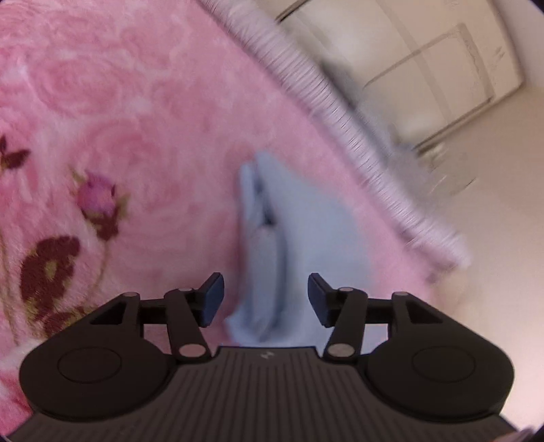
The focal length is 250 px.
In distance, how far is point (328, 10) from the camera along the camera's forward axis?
4.782 feet

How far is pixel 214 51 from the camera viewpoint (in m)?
0.438

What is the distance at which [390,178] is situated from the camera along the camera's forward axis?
2.738 ft

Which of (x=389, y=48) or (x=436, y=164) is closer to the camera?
(x=389, y=48)

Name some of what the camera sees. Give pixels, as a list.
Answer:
- cloth [268,245]

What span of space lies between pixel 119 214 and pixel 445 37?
103.03 inches

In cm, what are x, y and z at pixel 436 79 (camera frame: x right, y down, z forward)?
(155.6, -127.3, 168.3)

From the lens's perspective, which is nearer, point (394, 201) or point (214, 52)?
point (214, 52)

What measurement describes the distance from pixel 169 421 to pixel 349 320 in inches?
2.47

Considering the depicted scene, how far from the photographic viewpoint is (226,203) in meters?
0.246

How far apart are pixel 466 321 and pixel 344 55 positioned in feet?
6.828

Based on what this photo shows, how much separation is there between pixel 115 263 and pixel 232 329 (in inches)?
3.51

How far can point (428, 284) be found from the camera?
1127 mm

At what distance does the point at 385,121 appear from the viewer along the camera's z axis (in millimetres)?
869

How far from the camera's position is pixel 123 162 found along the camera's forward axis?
0.546 feet

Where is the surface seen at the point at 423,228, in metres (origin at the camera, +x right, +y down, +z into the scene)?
(0.656, 0.045, 0.923)

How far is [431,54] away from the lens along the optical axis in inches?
60.33
